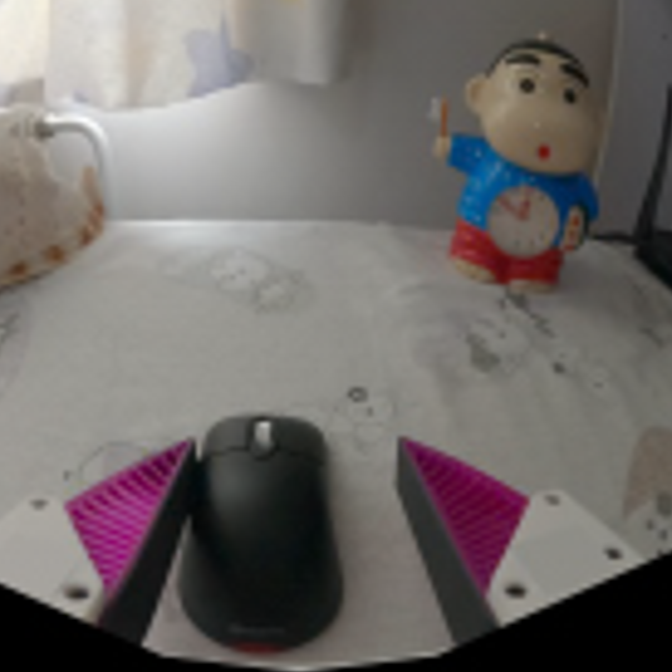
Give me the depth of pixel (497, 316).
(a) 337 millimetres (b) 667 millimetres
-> a
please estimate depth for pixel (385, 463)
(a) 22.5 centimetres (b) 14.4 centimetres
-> a
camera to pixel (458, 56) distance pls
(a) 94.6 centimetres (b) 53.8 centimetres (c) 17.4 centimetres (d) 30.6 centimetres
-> b
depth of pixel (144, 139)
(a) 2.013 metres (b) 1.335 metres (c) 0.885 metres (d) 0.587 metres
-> d
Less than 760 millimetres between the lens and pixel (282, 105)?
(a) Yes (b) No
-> a
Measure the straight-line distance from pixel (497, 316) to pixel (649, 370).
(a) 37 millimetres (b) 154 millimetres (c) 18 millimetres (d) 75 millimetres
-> b
